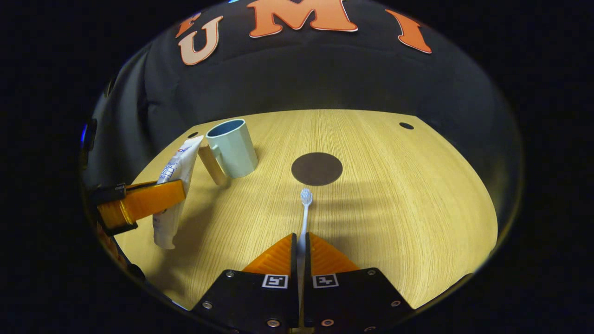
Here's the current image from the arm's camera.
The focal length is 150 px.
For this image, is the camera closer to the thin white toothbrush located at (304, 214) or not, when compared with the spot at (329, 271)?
No.

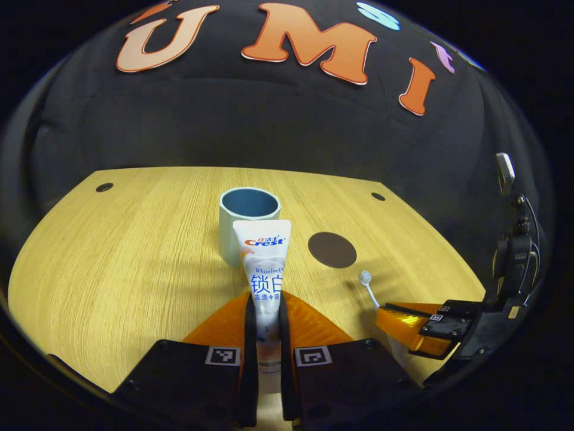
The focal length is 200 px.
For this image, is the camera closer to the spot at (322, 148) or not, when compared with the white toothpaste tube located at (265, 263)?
No.

